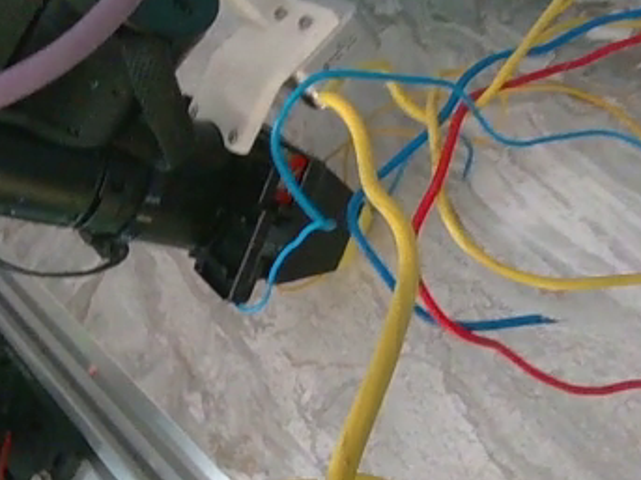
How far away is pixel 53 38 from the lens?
8.15 inches

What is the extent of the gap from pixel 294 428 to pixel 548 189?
0.173 m

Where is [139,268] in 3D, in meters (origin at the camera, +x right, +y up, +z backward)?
(-0.119, -0.018, -0.478)

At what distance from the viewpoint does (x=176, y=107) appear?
0.772 feet

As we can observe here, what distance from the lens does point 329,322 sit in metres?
0.381

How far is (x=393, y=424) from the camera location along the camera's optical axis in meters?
0.345

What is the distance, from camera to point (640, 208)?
1.013 ft

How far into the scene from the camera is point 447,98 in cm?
37.6

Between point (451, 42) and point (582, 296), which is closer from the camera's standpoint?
point (582, 296)

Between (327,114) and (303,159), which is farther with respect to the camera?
(327,114)

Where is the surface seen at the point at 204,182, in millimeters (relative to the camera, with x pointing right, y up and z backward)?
(-46, 23, -292)

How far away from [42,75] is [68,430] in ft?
1.080

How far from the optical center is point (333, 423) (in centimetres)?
36.4

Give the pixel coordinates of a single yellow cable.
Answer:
(387, 333)

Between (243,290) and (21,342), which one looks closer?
(243,290)

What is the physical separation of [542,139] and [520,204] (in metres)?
0.033

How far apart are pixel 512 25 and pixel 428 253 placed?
0.407 feet

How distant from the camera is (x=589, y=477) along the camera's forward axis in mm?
290
